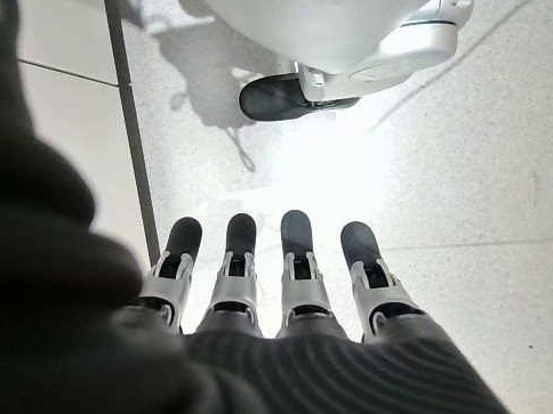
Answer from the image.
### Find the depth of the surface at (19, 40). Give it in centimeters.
26.9 centimeters.

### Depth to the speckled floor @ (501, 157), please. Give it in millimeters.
556 millimeters.

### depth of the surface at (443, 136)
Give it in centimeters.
54.9 centimeters.

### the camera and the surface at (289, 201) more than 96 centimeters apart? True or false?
False.

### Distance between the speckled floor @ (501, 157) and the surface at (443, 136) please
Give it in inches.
3.7 inches.

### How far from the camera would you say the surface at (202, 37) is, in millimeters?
505 millimeters.

